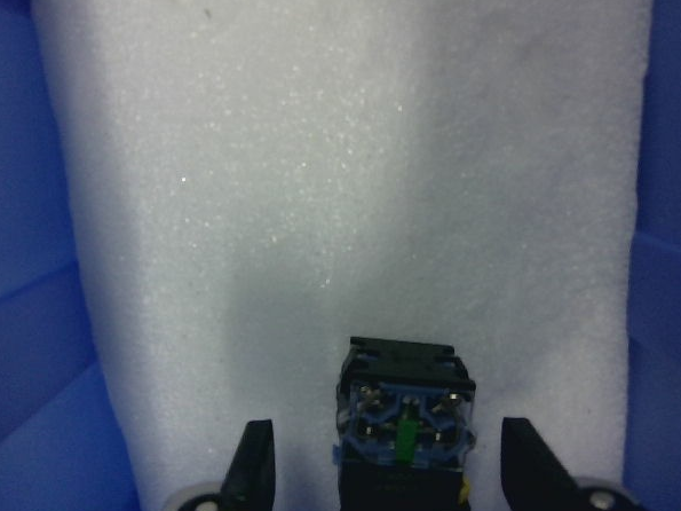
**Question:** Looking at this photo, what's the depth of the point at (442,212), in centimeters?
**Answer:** approximately 15.7 centimeters

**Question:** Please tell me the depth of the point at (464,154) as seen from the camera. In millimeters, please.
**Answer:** approximately 153 millimeters

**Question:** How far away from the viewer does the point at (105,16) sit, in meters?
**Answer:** approximately 0.147 meters

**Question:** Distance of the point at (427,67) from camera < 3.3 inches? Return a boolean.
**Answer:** false

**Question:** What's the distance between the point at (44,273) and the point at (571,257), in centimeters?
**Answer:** approximately 15.3 centimeters

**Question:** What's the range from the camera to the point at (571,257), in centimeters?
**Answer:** approximately 15.9 centimeters

